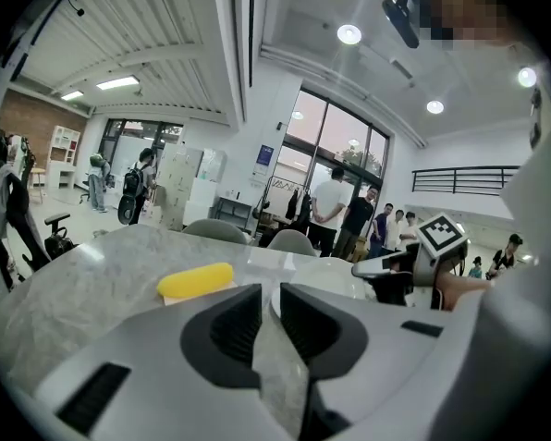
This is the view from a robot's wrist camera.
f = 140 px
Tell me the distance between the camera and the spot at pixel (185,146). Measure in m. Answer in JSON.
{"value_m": 2.30}
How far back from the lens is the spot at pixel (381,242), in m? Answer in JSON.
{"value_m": 2.53}
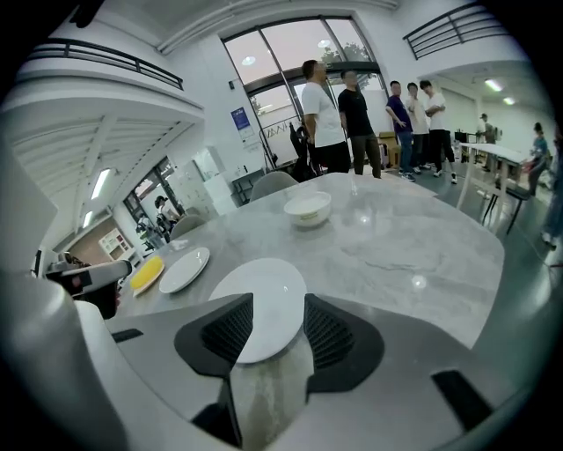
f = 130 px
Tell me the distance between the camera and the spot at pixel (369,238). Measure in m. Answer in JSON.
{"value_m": 0.19}
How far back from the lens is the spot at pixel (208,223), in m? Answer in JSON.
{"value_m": 0.59}
